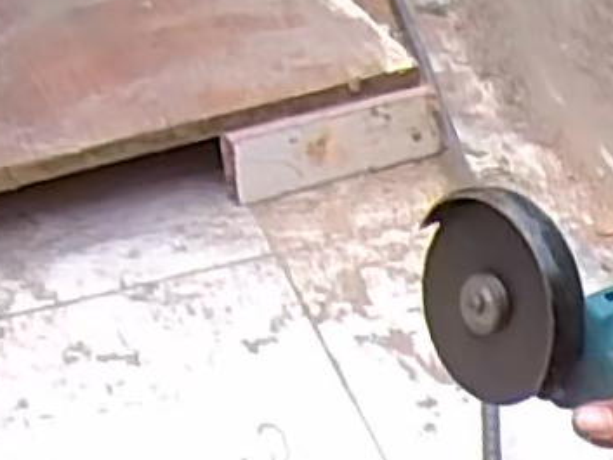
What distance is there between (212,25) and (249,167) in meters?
0.170

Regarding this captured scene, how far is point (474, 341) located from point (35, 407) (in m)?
0.345

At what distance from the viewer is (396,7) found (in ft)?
4.070

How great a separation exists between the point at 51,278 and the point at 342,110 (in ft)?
0.884

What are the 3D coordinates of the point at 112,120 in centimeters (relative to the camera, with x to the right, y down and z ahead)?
(-15.3, -8.6, 91.2)

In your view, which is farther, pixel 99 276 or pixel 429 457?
pixel 99 276

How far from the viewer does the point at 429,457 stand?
0.704 m

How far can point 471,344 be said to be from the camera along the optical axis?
0.543m

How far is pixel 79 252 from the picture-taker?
0.901 m

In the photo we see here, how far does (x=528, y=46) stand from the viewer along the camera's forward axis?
1162mm

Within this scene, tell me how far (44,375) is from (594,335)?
0.422 m

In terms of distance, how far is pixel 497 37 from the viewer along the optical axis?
3.880ft

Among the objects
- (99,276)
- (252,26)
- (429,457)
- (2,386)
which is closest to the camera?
(429,457)

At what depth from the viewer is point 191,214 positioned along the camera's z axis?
3.063 ft

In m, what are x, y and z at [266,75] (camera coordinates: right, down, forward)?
(-0.033, -0.132, 0.971)

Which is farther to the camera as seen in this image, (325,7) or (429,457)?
(325,7)

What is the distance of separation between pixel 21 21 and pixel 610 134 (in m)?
0.544

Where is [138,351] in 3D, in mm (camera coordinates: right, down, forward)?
(-117, 85, 803)

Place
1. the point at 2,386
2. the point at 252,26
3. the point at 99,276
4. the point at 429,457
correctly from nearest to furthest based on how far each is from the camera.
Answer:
the point at 429,457 < the point at 2,386 < the point at 99,276 < the point at 252,26

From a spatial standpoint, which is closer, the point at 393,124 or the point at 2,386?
the point at 2,386

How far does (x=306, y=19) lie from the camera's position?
1.053m

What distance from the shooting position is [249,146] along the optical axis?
3.031ft

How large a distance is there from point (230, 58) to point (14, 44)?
0.193m
